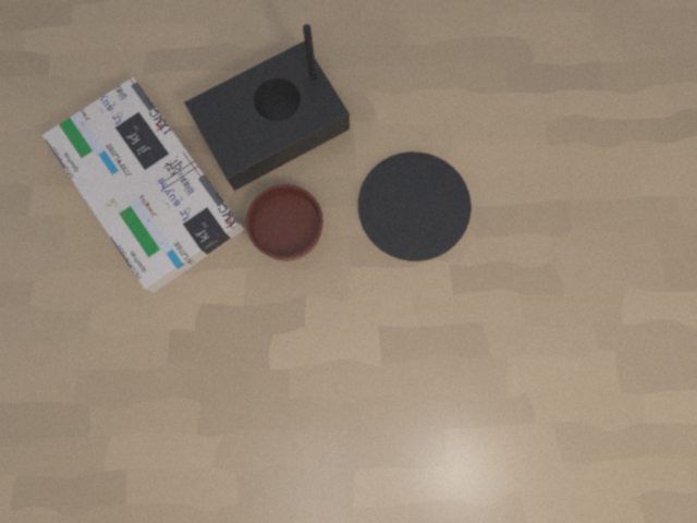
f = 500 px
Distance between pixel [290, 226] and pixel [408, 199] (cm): 9.5
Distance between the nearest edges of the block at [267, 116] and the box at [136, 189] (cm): 1.1
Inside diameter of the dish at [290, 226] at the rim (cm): 5.4
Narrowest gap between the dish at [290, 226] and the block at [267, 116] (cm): 1.8
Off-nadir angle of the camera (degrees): 12
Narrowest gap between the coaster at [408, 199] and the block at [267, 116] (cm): 3.9
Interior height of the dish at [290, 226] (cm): 1.3
